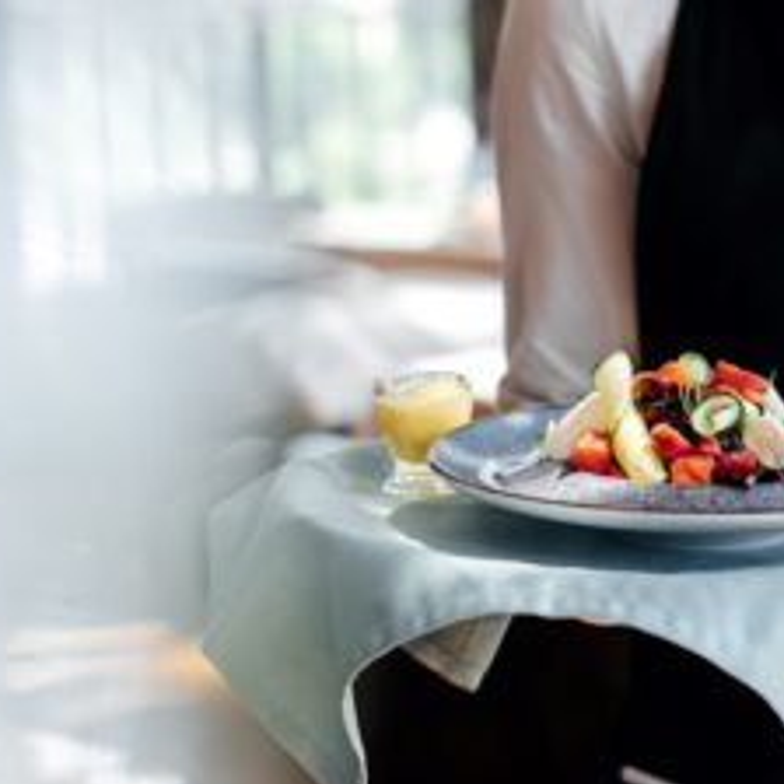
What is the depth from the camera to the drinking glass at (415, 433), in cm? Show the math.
Opposite edges: (421, 371), (421, 498)
True span across the line of sight ~ 7.5 cm
Span in pixels = 498 - 371 = 127 px
Focal length ~ 2150 px
Distance from the camera = focal length * true span / span in pixels = 2150 * 7.5 / 127 = 127.0 cm
